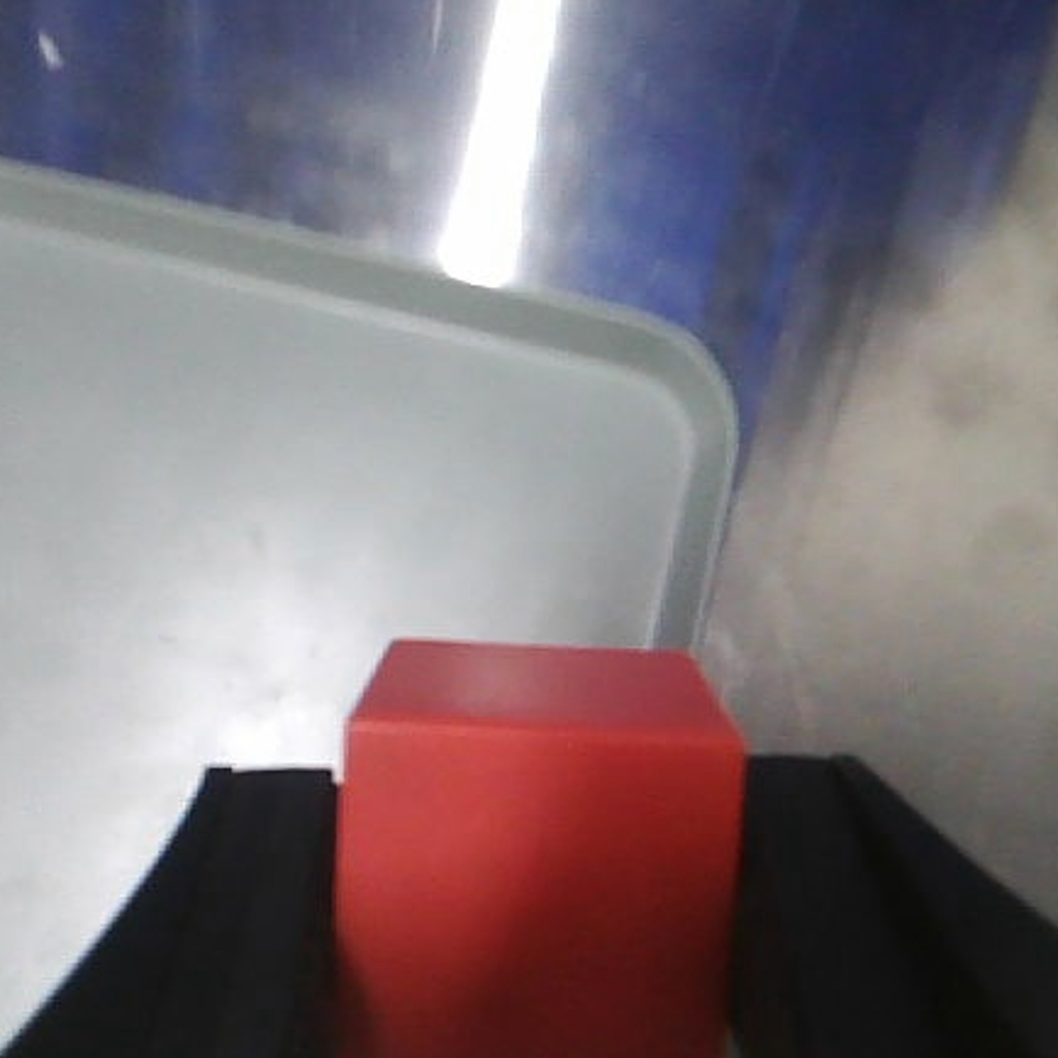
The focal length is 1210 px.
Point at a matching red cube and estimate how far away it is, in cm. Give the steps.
Location: (542, 866)
Opposite edges: (336, 868), (735, 890)
Size in pixels = sqrt((735 - 336)^2 + (890 - 868)^2) = 400 px
Real size: about 3.4 cm
Distance = focal length * real size / size in pixels = 1210 * 3.4 / 400 = 10.3 cm
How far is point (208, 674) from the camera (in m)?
0.311
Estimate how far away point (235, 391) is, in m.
0.328
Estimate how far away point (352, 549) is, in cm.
31.9
